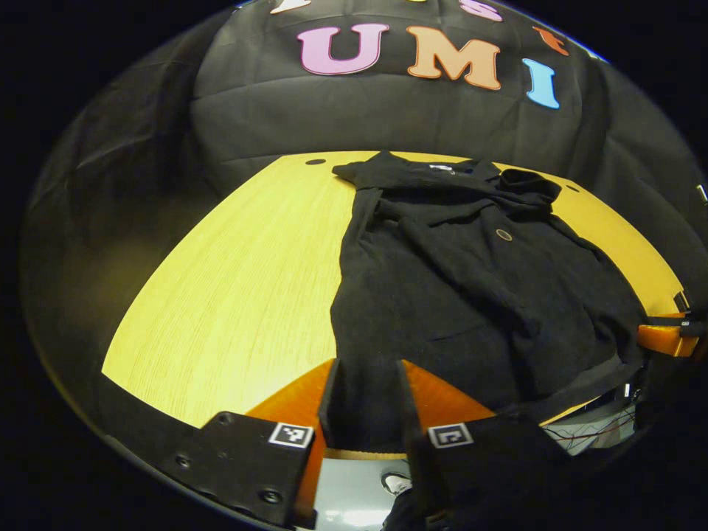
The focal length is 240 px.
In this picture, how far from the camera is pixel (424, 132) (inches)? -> About 24.3 in.
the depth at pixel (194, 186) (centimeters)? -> About 68.4 cm.
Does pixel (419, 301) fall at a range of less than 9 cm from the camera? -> No.
